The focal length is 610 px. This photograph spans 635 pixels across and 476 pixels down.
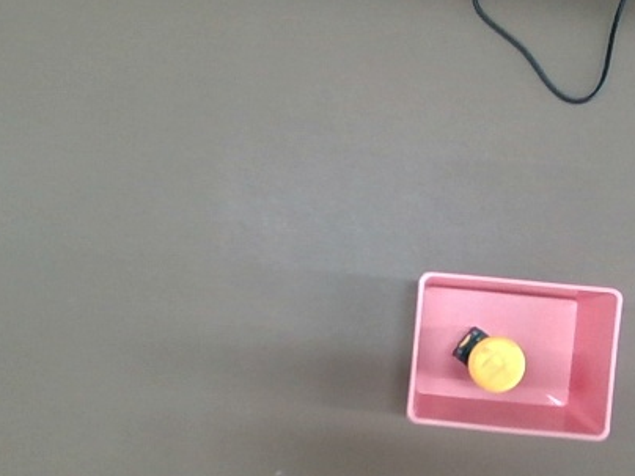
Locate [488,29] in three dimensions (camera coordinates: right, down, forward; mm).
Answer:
(141, -172, 510)

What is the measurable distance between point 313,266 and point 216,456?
18.1 centimetres

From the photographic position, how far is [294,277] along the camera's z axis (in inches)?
20.11

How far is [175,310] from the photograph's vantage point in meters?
0.518

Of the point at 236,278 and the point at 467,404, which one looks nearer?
the point at 467,404

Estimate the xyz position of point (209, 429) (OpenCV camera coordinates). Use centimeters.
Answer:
(-9.1, 16.3, 50.8)

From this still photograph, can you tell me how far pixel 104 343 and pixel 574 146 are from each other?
427 millimetres

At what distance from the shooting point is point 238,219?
1.701 feet

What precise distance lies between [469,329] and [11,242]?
1.300 feet

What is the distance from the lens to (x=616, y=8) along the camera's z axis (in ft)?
1.643

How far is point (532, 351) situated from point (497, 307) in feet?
0.153

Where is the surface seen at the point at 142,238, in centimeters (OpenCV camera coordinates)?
(-14.8, 0.1, 52.5)

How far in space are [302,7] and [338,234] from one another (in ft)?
0.634

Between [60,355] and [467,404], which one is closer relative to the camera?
[467,404]

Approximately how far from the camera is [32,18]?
0.547 m

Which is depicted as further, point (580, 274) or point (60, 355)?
point (60, 355)

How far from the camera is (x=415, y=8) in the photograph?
0.517 m

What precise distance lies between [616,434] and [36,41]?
0.591 meters

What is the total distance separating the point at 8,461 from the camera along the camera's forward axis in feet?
1.714

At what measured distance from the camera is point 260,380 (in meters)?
0.508

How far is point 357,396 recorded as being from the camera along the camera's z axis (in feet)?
1.638
